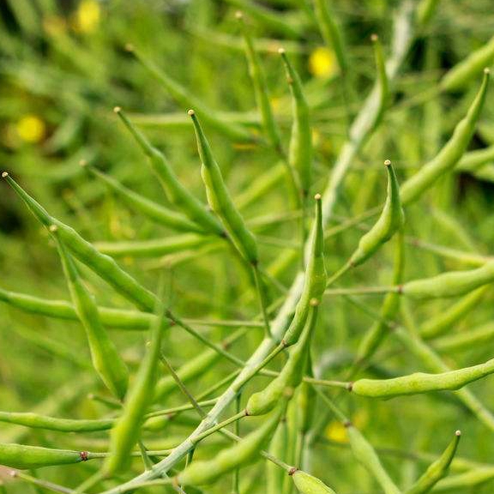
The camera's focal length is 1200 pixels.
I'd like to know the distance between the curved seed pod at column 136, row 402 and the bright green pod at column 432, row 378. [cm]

About 8.9 centimetres.

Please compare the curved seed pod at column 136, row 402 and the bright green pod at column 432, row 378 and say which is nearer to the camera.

Should be the curved seed pod.

